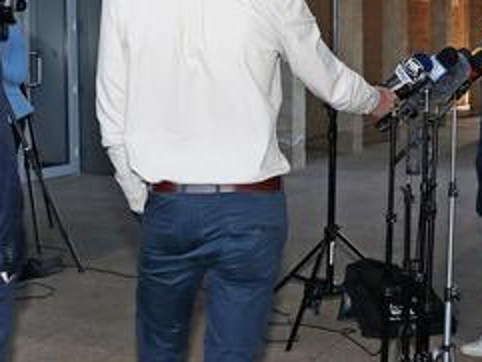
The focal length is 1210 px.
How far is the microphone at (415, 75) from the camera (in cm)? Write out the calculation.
Opposite edges: (395, 95), (452, 62)
Physical size across the view ~ 18.7 cm
Size in pixels = sqrt((452 - 395)**2 + (95 - 62)**2) = 66 px
Depth = focal length * physical size / size in pixels = 1210 * 18.7 / 66 = 342.8 cm
